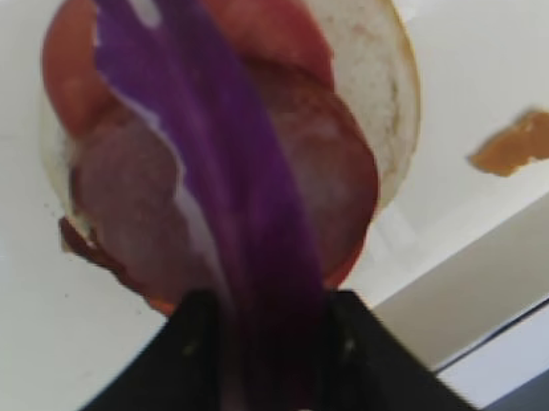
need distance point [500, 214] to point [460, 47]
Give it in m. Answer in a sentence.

Taking depth into account, point [500, 214] and point [460, 47] are 0.05 m apart.

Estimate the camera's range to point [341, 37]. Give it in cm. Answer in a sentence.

The range from the camera to point [341, 37] is 14 cm.

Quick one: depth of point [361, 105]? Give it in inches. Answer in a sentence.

Point [361, 105] has a depth from the camera of 6 in.

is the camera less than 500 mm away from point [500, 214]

Yes

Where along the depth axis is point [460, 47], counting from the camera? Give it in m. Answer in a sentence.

Point [460, 47] is at a depth of 0.16 m.

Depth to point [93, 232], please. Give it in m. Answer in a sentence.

From the lens, point [93, 232] is about 0.14 m away.

